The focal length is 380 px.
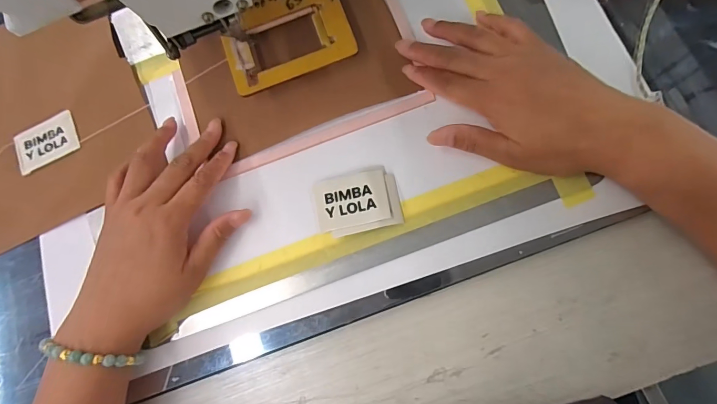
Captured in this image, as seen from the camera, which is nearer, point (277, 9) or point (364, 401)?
point (364, 401)

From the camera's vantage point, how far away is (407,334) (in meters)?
0.294

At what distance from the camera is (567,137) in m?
0.253

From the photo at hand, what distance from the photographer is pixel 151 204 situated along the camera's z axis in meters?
0.270

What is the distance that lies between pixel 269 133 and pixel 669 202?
0.294 m

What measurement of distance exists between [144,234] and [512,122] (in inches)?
10.54

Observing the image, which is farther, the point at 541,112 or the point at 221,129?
the point at 221,129

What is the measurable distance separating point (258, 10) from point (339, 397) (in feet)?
1.066

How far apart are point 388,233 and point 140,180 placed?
197mm

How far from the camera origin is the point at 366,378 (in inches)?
11.49

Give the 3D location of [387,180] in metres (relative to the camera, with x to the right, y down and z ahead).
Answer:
(0.023, -0.017, 0.298)

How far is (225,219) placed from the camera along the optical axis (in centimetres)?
29.0

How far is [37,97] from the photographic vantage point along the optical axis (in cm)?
36.1

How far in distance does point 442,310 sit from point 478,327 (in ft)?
0.098

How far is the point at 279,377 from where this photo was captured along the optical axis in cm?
29.9

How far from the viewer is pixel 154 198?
273 millimetres

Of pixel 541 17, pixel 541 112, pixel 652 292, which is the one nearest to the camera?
pixel 541 112

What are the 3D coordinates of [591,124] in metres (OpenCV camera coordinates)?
(0.154, -0.051, 0.250)

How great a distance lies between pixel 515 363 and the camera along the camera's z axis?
0.927 ft

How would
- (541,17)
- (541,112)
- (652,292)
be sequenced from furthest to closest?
(541,17) → (652,292) → (541,112)

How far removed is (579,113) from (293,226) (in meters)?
0.220

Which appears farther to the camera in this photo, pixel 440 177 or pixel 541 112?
pixel 440 177

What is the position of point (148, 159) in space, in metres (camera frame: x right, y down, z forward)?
(-0.165, -0.033, 0.295)
